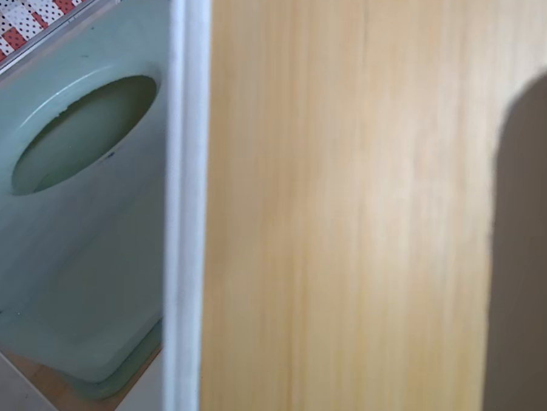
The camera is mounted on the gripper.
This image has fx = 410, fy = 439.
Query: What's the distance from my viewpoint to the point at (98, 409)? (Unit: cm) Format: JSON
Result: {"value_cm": 24.4}
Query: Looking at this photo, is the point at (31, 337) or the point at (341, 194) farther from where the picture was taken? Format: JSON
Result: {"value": "point at (31, 337)"}
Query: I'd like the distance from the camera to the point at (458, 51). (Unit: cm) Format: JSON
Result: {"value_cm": 5.9}
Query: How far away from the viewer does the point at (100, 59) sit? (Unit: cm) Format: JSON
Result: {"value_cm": 23.2}
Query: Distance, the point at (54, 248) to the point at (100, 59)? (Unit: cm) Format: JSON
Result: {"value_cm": 10.5}
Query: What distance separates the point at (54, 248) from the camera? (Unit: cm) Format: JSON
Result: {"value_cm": 18.0}
